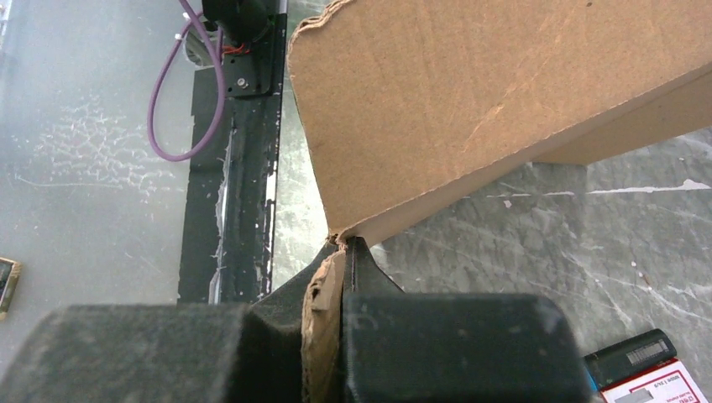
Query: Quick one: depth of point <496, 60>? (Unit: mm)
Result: 114 mm
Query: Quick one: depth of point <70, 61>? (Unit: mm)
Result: 549 mm
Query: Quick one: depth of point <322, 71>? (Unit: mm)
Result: 116 mm
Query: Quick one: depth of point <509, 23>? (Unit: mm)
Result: 113 mm
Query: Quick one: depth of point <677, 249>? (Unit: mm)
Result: 327 mm
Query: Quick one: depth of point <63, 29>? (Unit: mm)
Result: 567 mm
